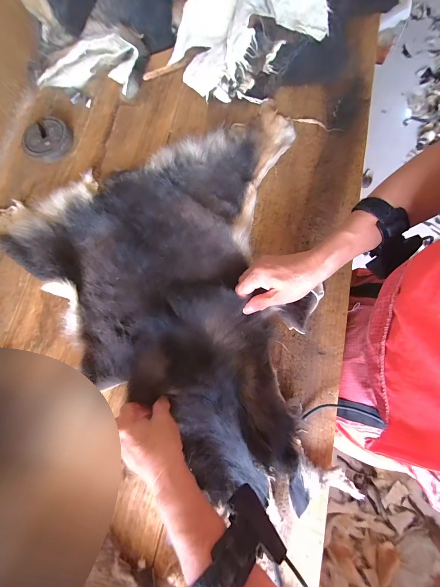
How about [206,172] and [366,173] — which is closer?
[206,172]

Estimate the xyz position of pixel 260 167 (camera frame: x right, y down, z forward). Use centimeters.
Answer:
(7.4, -22.9, 47.0)

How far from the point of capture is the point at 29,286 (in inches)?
18.01

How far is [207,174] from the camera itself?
467mm

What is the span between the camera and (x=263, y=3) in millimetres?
428

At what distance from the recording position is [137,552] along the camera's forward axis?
350 millimetres

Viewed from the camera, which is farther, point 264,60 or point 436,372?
point 264,60

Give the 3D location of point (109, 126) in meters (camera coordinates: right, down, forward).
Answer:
(-0.223, -0.339, 0.523)

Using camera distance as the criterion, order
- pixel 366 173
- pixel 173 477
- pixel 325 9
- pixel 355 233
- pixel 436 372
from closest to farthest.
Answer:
pixel 436 372
pixel 173 477
pixel 355 233
pixel 325 9
pixel 366 173

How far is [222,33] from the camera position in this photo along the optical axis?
48.1 centimetres

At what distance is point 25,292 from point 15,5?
1.846ft

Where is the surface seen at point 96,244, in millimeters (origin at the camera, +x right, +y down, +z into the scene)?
(-215, -86, 449)

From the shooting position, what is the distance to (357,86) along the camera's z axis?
49.6 cm

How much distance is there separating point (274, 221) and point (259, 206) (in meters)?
0.039

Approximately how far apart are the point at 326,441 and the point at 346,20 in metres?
0.763

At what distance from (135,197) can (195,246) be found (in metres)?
0.143

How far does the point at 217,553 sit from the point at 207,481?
115mm

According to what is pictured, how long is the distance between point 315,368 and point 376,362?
140 millimetres

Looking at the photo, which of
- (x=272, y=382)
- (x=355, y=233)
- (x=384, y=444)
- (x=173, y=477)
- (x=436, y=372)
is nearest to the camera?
(x=436, y=372)

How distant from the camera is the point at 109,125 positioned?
1.720 feet

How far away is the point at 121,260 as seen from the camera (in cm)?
44.2

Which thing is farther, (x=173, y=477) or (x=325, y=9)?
(x=325, y=9)

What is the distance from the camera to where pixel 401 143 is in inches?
54.72
